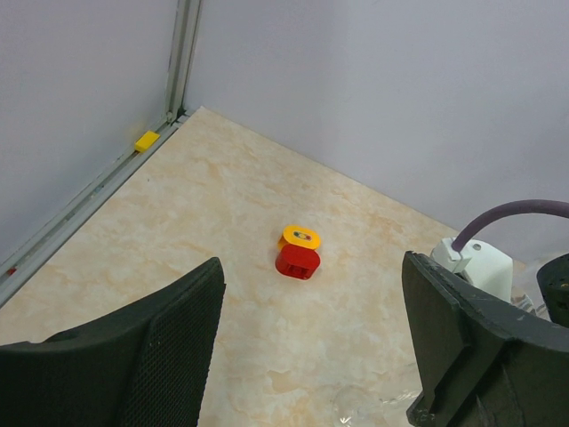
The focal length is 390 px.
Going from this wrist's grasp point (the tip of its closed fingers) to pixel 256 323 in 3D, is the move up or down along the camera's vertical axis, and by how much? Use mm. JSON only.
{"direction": "down", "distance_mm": 129}

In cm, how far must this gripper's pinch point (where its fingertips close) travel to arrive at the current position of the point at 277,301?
42.4

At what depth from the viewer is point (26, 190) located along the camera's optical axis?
19.84 inches

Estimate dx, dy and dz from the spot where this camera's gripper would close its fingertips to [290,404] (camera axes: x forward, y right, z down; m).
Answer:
(0.320, -0.006, 0.214)

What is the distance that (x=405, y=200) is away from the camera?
811mm

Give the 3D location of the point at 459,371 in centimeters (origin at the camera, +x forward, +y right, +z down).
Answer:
(8.8, 4.2, 3.8)

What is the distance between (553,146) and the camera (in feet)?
2.125

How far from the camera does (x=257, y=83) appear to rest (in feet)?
2.411

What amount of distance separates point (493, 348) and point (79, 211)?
61.4 centimetres

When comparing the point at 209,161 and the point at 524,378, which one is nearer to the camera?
the point at 524,378

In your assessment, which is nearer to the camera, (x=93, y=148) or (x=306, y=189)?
(x=93, y=148)

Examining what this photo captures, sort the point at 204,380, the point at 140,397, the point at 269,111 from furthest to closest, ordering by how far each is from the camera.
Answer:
the point at 269,111, the point at 204,380, the point at 140,397

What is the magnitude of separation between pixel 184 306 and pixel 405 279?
0.079m

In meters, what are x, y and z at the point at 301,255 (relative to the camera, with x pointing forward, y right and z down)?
(0.585, 0.028, 0.064)

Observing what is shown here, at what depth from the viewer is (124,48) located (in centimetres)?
56.1

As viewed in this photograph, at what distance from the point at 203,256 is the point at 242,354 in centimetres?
15.3

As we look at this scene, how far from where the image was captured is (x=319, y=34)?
64.4 centimetres

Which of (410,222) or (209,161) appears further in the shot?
(410,222)

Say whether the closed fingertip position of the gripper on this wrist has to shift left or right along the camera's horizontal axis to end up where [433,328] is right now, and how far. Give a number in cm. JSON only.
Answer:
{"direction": "right", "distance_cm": 3.0}

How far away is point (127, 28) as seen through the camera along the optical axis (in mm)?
543

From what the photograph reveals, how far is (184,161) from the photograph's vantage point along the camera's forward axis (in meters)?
0.682

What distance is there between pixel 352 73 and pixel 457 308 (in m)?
0.647

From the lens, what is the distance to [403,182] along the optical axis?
0.784m

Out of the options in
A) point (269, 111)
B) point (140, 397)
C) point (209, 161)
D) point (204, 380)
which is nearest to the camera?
point (140, 397)

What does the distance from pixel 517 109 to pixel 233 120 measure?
53.7 cm

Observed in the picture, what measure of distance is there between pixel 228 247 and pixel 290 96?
32.3 centimetres

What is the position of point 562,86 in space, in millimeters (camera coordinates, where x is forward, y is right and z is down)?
(584, 454, -208)
